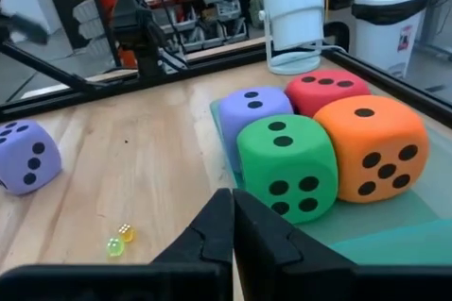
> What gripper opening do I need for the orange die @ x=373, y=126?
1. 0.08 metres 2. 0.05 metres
1. 0.08 metres
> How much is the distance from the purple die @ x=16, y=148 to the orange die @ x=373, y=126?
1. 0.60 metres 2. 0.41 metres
2. 0.41 metres
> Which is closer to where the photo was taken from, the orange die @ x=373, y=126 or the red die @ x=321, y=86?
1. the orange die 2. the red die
1. the orange die
